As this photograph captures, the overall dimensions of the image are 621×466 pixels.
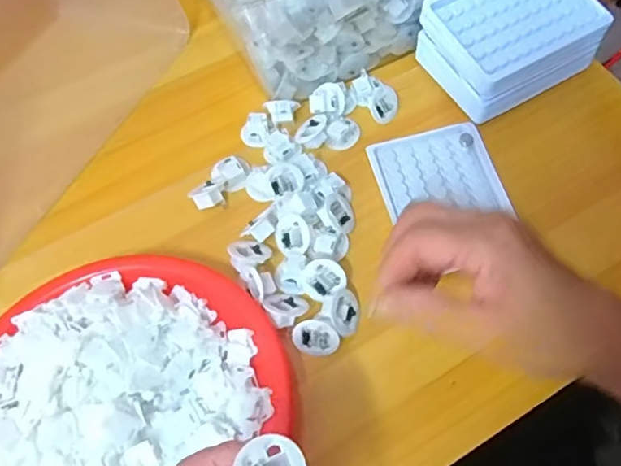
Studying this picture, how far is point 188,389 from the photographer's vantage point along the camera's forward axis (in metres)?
0.399

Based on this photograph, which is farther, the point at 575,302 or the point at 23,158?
the point at 23,158

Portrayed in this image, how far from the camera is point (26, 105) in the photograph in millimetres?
560

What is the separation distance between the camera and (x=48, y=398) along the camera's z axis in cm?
38.8

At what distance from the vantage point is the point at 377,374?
15.88 inches

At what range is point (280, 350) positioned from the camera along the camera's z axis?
39.3 cm

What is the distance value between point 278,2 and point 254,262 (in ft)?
0.677

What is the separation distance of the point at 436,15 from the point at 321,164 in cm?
15.5

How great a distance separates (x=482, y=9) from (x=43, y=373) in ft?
1.422

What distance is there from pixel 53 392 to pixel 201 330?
3.87 inches

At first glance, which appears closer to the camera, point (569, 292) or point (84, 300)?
point (569, 292)

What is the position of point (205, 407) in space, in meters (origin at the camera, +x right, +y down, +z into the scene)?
(-0.068, 0.116, 0.390)

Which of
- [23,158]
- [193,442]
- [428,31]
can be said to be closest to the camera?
[193,442]

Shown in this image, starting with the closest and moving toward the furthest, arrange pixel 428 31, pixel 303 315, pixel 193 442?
pixel 193 442
pixel 303 315
pixel 428 31

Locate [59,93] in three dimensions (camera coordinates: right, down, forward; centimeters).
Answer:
(-24.3, -13.8, 57.6)

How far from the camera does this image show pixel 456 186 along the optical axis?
455 millimetres

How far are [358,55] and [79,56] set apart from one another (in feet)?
0.949

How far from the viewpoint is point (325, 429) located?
1.258 ft

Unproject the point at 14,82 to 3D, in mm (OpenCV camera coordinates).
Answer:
(-279, -144, 562)

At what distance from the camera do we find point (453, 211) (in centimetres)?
28.5

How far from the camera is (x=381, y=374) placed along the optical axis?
40.3cm

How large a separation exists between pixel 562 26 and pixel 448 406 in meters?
0.318

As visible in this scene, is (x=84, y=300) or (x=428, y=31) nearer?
(x=84, y=300)
